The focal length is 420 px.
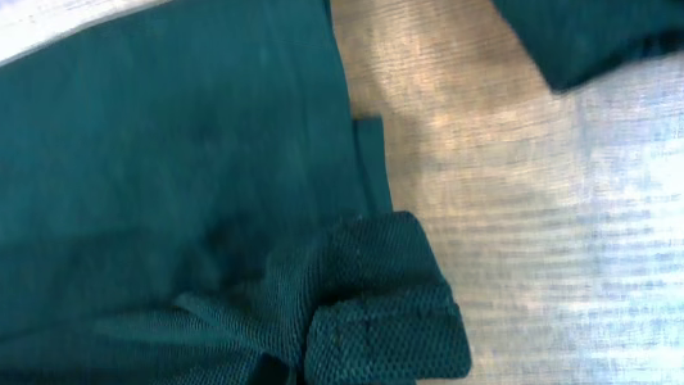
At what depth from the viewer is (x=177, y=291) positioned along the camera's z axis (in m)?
0.158

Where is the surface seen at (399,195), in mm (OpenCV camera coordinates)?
(19, 1, 139)

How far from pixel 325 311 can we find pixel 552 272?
7.8 centimetres

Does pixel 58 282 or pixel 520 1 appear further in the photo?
pixel 58 282

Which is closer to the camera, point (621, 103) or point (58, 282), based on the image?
point (621, 103)

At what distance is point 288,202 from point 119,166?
0.070m

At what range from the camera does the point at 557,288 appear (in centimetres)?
13.1

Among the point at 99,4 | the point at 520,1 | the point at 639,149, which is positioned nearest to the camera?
the point at 520,1

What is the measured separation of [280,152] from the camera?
5.58 inches

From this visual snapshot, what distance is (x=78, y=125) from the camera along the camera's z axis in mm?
156

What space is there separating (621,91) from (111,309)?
0.197 metres

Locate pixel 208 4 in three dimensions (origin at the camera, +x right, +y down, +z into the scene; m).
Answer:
(-0.046, -0.065, 0.140)

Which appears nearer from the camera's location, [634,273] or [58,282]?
[634,273]

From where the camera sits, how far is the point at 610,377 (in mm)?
129

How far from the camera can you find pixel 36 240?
16.9 cm

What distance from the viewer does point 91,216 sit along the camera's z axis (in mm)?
162

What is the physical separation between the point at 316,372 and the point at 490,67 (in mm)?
105

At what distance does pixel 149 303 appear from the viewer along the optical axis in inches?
6.33

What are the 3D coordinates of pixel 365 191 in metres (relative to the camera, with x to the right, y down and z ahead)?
(0.007, 0.000, 0.137)

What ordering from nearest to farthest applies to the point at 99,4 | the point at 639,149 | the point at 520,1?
the point at 520,1 → the point at 639,149 → the point at 99,4

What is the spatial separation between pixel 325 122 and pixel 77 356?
14.1 centimetres

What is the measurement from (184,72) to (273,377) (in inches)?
4.62

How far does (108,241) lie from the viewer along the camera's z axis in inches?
6.39
